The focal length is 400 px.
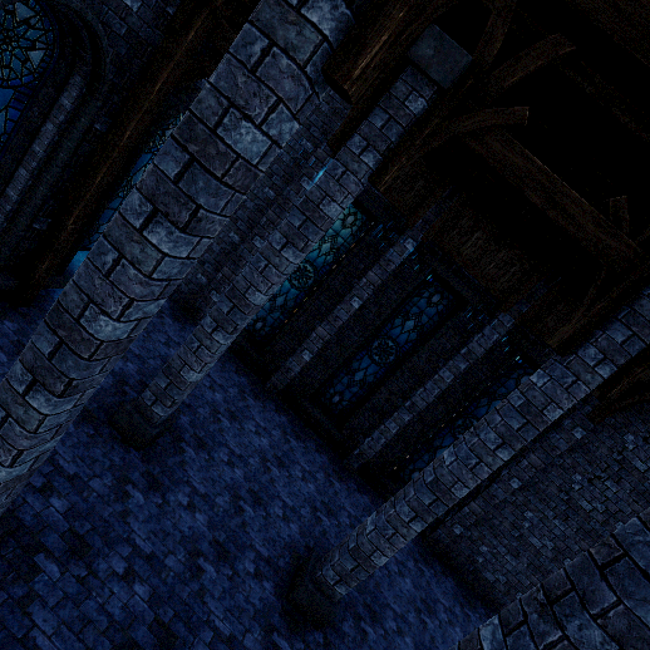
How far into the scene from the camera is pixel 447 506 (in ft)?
18.7

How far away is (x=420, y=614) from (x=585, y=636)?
7.28 m

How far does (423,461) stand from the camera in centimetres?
1104

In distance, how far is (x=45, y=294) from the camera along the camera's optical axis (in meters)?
7.78

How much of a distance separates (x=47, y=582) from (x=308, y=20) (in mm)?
5737

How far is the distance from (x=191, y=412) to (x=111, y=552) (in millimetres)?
3378

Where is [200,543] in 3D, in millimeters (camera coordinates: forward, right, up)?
(5981, -1884, -3295)

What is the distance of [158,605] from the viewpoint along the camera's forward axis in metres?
4.91

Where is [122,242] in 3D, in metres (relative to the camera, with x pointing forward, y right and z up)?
(2.69, -1.37, 0.56)

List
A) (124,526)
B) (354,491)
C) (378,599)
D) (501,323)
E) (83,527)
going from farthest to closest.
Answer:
(354,491) → (501,323) → (378,599) → (124,526) → (83,527)

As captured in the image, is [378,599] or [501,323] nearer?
[378,599]

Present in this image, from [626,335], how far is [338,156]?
4234mm

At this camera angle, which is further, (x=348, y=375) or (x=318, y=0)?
(x=348, y=375)

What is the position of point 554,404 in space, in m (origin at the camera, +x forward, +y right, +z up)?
(5.25, 2.96, -1.03)

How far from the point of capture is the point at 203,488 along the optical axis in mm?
6859

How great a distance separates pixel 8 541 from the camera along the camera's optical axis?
4.30 m

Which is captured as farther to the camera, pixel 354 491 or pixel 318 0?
pixel 354 491

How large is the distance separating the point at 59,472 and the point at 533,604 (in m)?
5.59

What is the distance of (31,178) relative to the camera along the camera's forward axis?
19.0 ft

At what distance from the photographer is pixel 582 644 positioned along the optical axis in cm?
251

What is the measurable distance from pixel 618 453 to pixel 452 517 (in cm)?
423

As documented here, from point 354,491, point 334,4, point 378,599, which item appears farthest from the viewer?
point 354,491

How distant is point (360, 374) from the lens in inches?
435
